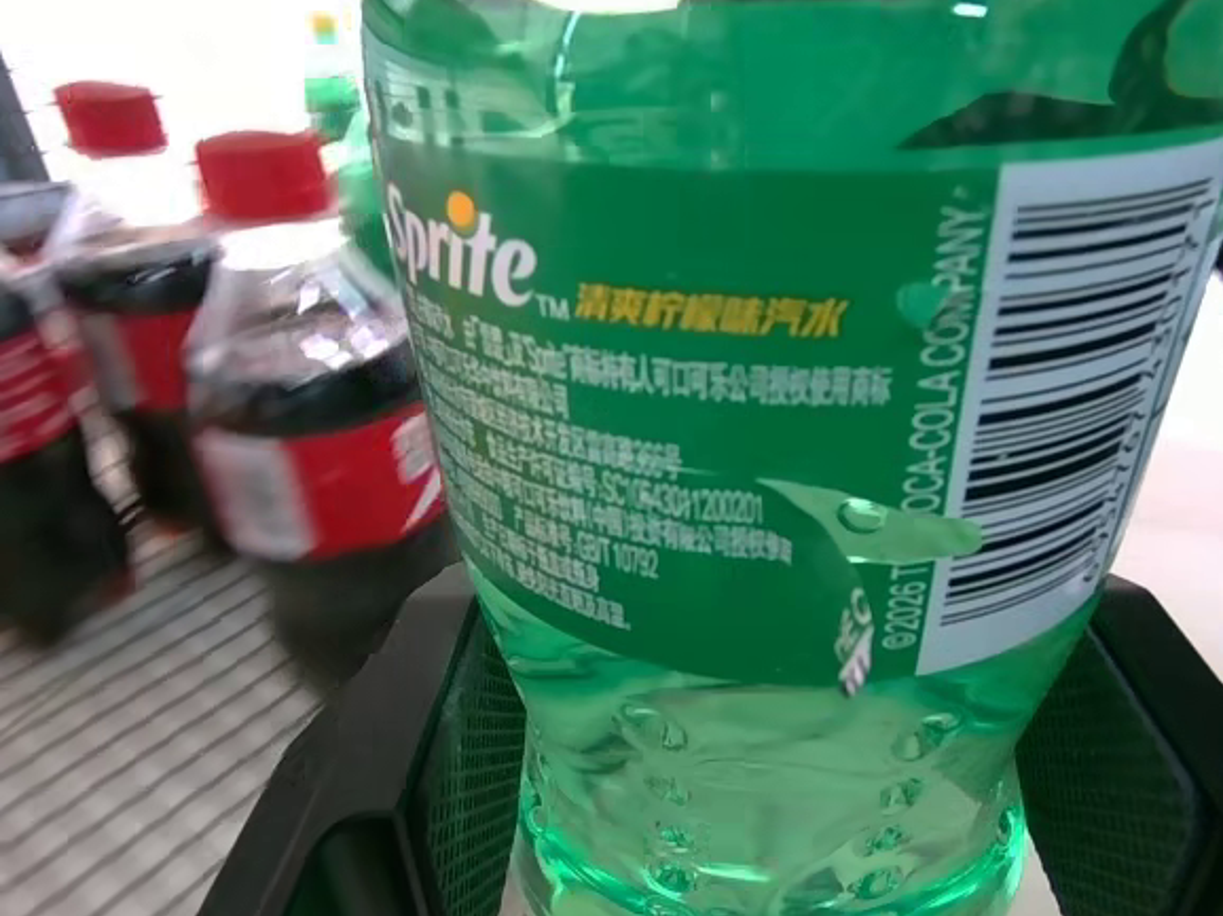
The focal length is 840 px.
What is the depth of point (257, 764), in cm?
22.7
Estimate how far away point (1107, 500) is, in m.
0.058
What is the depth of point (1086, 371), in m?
0.054
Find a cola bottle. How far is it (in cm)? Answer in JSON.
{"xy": [134, 250], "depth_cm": 24.7}
